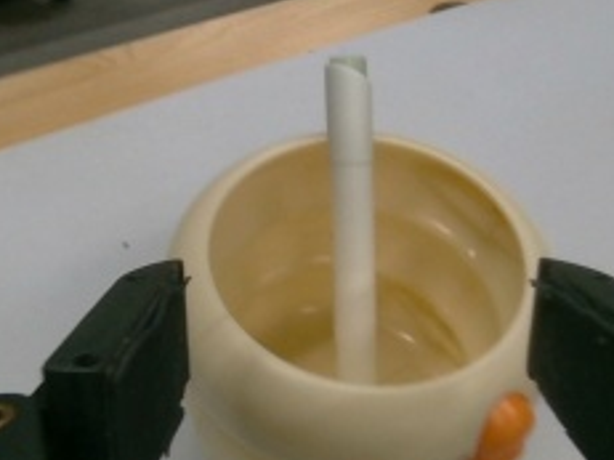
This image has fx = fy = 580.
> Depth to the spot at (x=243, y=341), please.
125 millimetres
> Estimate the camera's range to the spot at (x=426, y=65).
373 millimetres
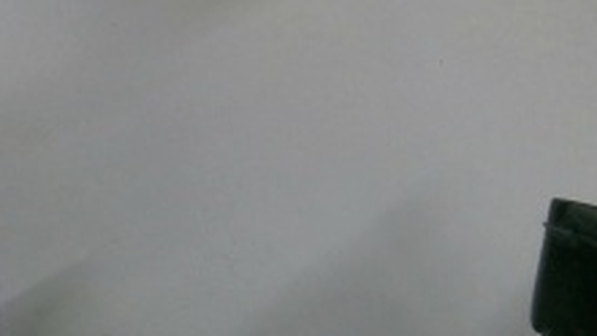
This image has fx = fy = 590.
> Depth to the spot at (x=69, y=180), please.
122 millimetres
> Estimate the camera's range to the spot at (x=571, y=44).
176 millimetres
